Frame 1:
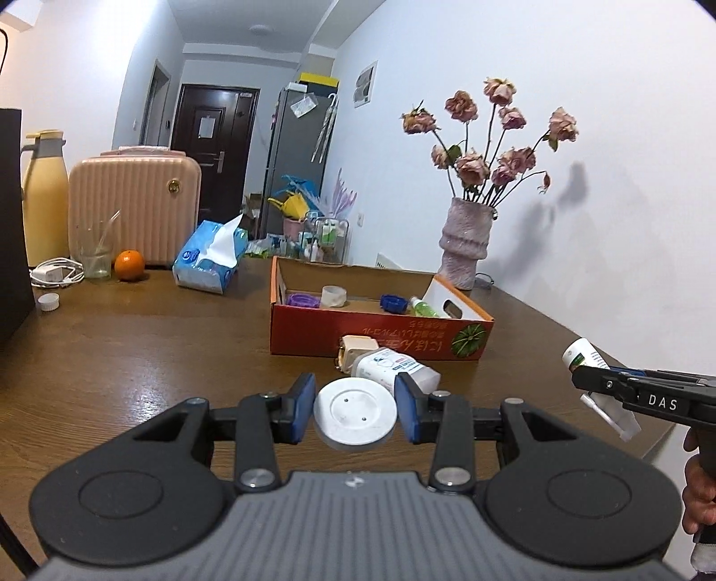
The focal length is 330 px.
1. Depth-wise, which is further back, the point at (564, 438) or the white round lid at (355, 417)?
The white round lid at (355, 417) is deeper.
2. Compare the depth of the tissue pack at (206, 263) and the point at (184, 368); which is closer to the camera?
the point at (184, 368)
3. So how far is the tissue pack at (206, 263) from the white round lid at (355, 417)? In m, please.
They're about 0.480 m apart.
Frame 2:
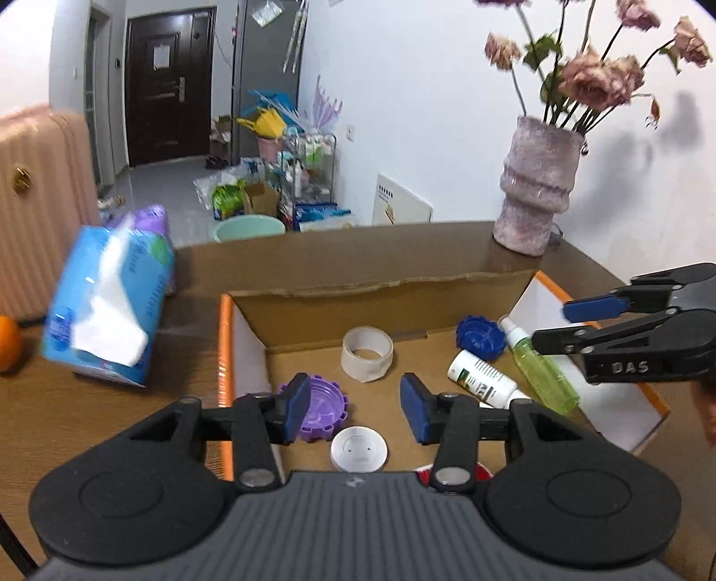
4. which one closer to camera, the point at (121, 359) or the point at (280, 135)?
the point at (121, 359)
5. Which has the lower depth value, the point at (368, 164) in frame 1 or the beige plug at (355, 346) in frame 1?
The beige plug at (355, 346) in frame 1 is in front.
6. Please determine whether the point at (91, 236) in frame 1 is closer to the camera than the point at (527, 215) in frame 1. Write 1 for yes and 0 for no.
1
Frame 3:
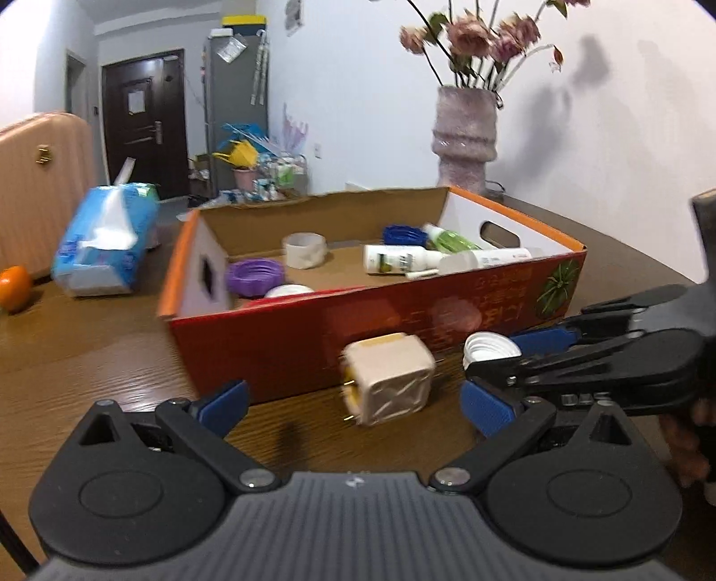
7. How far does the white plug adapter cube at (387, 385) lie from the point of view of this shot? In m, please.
Estimated at 0.165 m.
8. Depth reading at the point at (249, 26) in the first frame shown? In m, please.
Maybe 2.795 m.
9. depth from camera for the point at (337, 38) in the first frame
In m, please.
Estimated at 2.800 m.
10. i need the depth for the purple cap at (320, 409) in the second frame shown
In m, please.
Estimated at 0.234 m.
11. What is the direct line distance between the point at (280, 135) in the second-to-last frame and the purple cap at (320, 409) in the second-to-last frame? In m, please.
Close to 2.343 m.
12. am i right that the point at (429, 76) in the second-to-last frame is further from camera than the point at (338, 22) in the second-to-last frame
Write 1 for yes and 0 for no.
0
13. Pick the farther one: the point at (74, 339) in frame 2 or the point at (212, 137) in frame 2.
The farther one is the point at (212, 137) in frame 2.
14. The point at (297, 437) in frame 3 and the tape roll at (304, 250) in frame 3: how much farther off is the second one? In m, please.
Estimated 0.171 m.
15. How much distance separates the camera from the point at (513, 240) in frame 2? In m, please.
About 0.544 m from the camera.
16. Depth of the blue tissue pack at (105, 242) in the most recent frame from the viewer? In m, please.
Estimated at 0.266 m.
